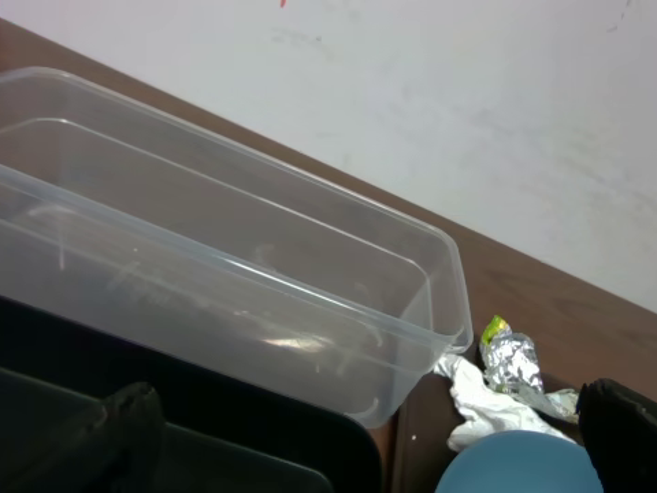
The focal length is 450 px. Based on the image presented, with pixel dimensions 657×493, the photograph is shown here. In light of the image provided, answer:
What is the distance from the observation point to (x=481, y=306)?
464mm

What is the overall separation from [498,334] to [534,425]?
0.082 meters

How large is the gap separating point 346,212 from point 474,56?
302 mm

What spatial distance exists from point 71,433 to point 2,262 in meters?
0.259

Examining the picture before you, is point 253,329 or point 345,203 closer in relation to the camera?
point 253,329

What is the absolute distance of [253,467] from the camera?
0.243 m

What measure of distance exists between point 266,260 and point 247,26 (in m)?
0.325

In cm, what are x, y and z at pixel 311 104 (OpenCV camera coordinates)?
(-2.1, -18.3, 57.9)

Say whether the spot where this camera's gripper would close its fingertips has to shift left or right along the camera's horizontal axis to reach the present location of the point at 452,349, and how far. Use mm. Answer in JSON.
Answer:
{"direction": "right", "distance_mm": 61}

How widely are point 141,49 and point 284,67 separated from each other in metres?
0.188

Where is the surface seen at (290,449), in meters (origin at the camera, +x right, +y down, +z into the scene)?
(-0.020, 0.113, 0.249)

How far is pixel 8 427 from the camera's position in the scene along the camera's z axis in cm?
22.2

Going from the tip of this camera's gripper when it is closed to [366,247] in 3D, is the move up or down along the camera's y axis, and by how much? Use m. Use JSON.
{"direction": "up", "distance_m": 0.033}

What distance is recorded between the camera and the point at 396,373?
0.875ft

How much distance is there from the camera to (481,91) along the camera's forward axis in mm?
526

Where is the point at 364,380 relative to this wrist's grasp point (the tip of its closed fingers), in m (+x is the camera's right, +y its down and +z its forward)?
(0.016, 0.050, 0.185)

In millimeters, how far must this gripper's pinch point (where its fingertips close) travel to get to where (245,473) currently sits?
176

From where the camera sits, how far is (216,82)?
0.591 m

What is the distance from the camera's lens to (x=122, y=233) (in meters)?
0.246

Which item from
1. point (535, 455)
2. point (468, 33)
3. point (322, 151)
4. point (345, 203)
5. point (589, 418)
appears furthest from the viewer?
point (322, 151)

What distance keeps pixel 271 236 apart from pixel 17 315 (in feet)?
0.602

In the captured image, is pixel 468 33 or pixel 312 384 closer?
pixel 312 384

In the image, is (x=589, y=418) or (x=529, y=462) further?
(x=529, y=462)

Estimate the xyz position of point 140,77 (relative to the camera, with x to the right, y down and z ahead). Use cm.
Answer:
(-24.7, -22.4, 61.0)

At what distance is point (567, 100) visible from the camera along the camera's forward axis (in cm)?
51.0

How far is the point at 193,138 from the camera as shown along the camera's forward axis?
35.1 cm

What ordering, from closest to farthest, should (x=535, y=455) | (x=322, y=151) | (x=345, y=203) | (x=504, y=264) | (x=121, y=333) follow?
(x=535, y=455), (x=121, y=333), (x=345, y=203), (x=504, y=264), (x=322, y=151)
